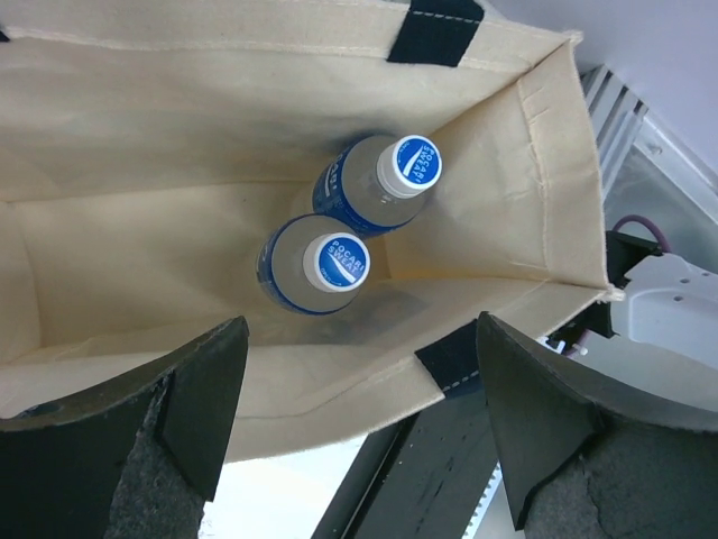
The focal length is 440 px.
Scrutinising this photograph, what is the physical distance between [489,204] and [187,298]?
10.49 inches

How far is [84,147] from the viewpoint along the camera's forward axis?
26.7 cm

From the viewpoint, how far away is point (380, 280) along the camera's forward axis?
418 mm

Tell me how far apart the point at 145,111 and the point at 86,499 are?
0.725 feet

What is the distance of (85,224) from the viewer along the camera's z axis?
35.9 cm

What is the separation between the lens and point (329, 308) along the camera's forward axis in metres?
0.259

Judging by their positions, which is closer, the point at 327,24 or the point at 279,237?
the point at 327,24

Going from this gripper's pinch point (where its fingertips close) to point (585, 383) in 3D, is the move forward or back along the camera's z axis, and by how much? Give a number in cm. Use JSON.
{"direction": "back", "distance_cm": 6.2}

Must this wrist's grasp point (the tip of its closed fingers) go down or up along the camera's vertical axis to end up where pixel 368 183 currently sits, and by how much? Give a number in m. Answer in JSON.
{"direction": "up", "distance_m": 0.071}

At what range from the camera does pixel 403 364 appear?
0.674ft

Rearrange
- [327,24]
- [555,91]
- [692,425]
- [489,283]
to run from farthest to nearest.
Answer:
[489,283] → [555,91] → [327,24] → [692,425]

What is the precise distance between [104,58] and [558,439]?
20.5 cm

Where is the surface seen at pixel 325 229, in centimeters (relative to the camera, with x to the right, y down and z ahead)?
(-2.3, -2.4, 25.3)

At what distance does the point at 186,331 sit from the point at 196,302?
3.7cm

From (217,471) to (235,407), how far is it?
2.0 centimetres

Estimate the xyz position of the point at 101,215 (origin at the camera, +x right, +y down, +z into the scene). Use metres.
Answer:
(-0.220, -0.047, 0.364)

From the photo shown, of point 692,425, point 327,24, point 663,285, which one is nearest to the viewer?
point 692,425

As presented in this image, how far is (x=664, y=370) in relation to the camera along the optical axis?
0.567 m

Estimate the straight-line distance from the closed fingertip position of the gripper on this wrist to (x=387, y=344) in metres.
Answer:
0.098

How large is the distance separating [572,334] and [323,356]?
15.17 inches

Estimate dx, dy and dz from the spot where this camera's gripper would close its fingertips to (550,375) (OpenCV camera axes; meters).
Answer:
(0.040, 0.003, -0.058)

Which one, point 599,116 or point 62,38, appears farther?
point 599,116

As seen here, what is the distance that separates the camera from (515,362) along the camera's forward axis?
4.28 inches

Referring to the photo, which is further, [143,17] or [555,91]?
[555,91]

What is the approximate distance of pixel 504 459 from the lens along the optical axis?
0.118 m

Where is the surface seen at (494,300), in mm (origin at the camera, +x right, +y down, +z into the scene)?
(69, 16, 237)

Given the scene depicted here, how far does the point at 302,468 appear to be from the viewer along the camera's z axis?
16.40 inches
